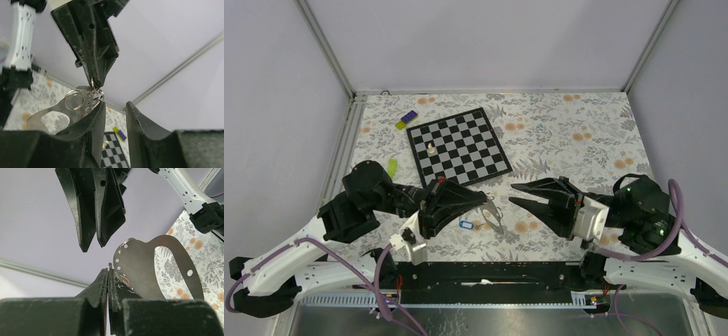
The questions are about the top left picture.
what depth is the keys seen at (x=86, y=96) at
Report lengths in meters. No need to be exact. Maybe 0.18 m.
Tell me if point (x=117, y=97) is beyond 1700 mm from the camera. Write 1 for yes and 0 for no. 0
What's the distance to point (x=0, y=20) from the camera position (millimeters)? Roughly 662 mm.
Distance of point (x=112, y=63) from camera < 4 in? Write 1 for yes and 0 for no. 0
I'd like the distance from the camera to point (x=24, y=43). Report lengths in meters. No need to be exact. Estimated at 0.47 m.
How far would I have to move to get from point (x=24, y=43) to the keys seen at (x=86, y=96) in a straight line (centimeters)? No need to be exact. Roughly 40 cm in a straight line.
